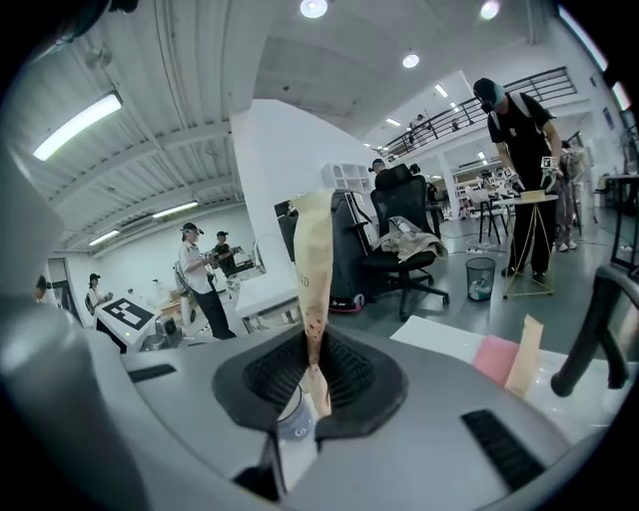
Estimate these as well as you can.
Input: Between pixel (207, 204) and pixel (385, 284), which is at greater depth? Tell me briefly.
Output: Pixel (207, 204).
Input: From the camera, how far is pixel (326, 133)? Tell me briefly.
Output: Depth: 2.72 metres.
Input: In this picture, how far from the camera is pixel (398, 322)? Tell me briefly.
Output: Close to 0.93 metres.
Input: Give an estimate of the distance between pixel (207, 204) and pixel (326, 133). Answer in a sentence.
Output: I'd say 3.50 metres.
